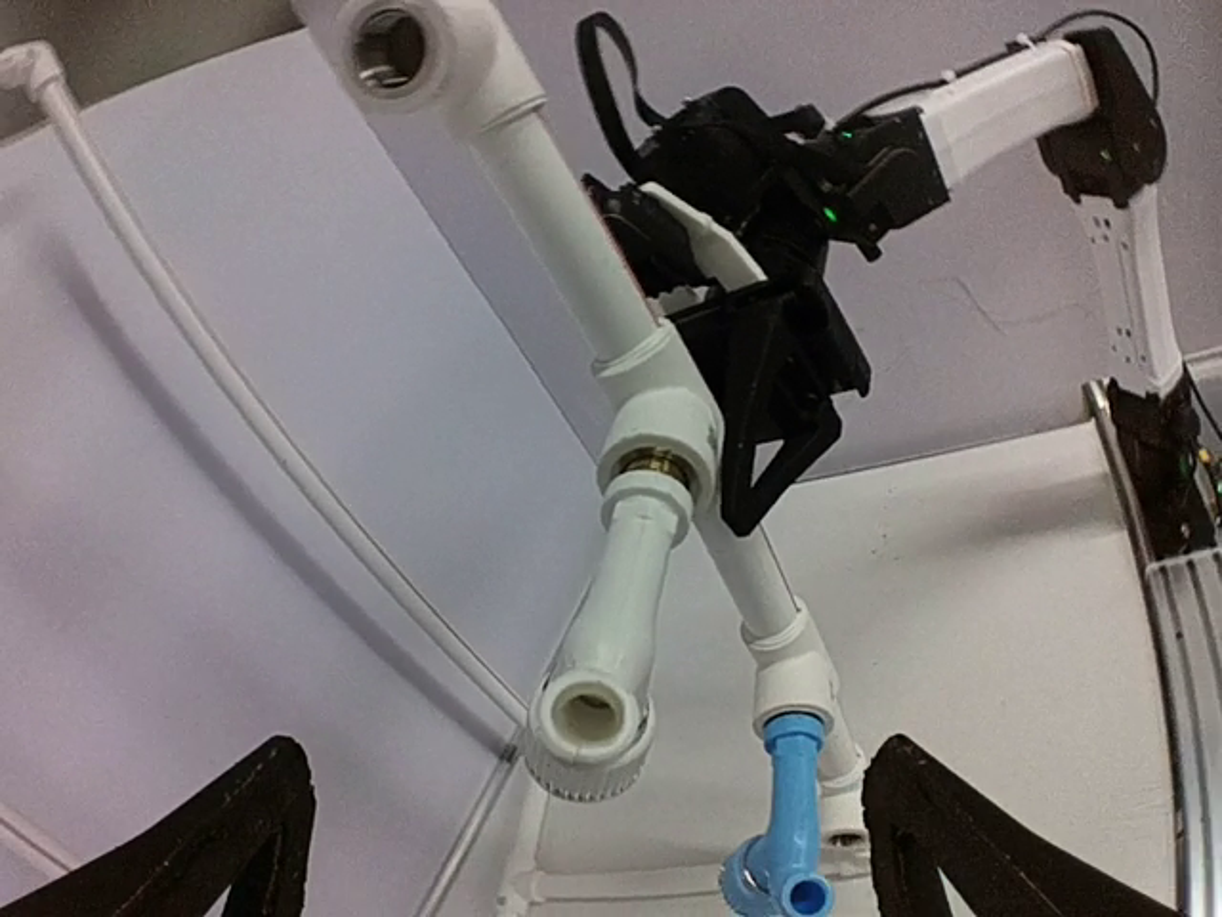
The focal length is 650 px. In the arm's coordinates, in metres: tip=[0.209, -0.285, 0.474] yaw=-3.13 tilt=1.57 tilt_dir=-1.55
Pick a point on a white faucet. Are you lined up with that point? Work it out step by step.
White faucet: at (611, 640)
Spot straight below the gripper: below the picture
Offset right in the picture ≈ -0.003 m
Offset up in the picture ≈ 0.043 m
Picture right, in the arm's axes = (cos(yaw), sin(yaw)) = (cos(-3.13), sin(-3.13)) = (-1.000, -0.012)
Picture up, in the arm's axes = (-sin(yaw), cos(yaw)) = (0.012, -1.000)
Move = offset right × picture right + offset up × picture up = -0.003 × (-1.000, -0.012) + 0.043 × (0.012, -1.000) = (0.004, -0.043) m
Goal = tip + move = (0.209, -0.285) + (0.004, -0.043) = (0.213, -0.328) m
Length of the move = √(0.004² + (-0.043)²) = 0.043 m
Lined up (within 0.02 m)? 0.043 ≥ 0.02, so no
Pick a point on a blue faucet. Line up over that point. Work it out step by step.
Blue faucet: at (787, 824)
Spot straight below the gripper: below the picture
Offset right in the picture ≈ -0.002 m
Offset up in the picture ≈ 0.074 m
Picture right, in the arm's axes = (cos(yaw), sin(yaw)) = (cos(-3.13), sin(-3.13)) = (-1.000, -0.012)
Picture up, in the arm's axes = (-sin(yaw), cos(yaw)) = (0.012, -1.000)
Move = offset right × picture right + offset up × picture up = -0.002 × (-1.000, -0.012) + 0.074 × (0.012, -1.000) = (0.003, -0.074) m
Goal = tip + move = (0.209, -0.285) + (0.003, -0.074) = (0.212, -0.359) m
Length of the move = √(0.003² + (-0.074)²) = 0.074 m
Lined up before moving (within 0.02 m)? 0.074 ≥ 0.02, so no
